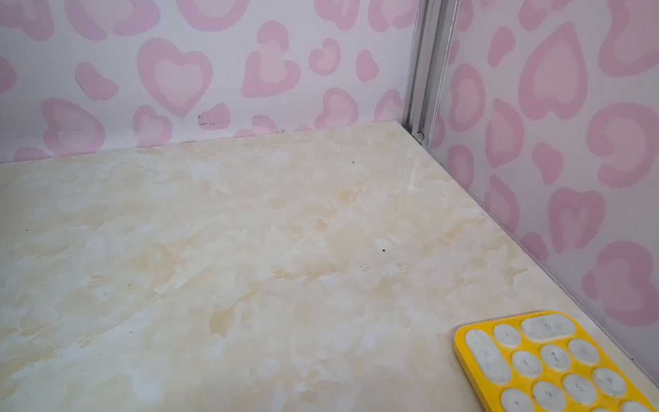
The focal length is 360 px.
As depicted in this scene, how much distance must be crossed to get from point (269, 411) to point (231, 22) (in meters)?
0.361

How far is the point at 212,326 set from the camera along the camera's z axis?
225 mm

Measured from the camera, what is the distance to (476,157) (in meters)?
0.425

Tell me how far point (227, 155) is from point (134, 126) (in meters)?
0.119

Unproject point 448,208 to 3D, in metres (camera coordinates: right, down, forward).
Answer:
(0.111, 0.003, 0.331)

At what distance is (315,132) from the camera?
1.455 feet

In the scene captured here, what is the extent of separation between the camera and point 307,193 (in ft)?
1.131

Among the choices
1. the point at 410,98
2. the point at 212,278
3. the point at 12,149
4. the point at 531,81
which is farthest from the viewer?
the point at 410,98

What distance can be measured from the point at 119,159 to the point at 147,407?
0.268 m

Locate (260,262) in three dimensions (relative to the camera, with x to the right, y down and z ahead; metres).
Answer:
(-0.052, 0.041, 0.271)

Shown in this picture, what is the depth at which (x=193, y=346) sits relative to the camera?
21.3 centimetres

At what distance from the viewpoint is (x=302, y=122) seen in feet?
1.575

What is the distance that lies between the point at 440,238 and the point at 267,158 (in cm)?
19.8

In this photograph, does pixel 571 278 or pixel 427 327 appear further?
pixel 571 278

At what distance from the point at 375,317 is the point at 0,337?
0.227 m

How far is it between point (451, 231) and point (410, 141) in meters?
0.156

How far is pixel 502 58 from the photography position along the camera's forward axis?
0.374 metres

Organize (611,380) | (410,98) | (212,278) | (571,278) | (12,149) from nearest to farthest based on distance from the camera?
1. (611,380)
2. (212,278)
3. (571,278)
4. (12,149)
5. (410,98)

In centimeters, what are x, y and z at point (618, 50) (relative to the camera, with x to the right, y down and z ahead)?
(21.4, -10.7, 27.0)

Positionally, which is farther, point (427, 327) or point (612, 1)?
point (612, 1)

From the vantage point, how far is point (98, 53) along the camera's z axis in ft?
1.248

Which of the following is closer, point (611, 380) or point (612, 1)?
point (611, 380)

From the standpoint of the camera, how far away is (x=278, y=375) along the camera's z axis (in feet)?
0.654
